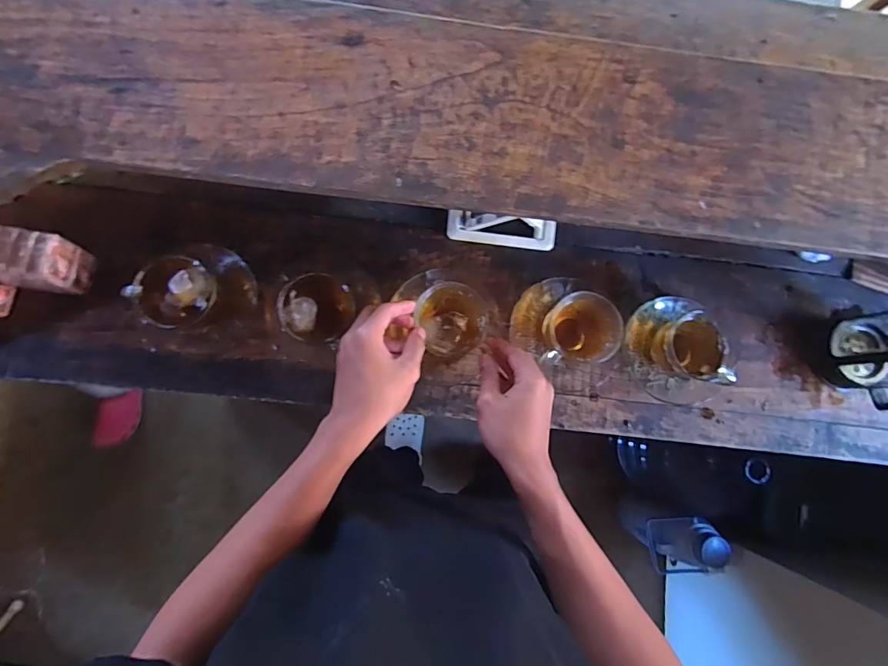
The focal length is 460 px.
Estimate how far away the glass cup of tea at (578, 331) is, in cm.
53.9
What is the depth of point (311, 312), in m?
0.486
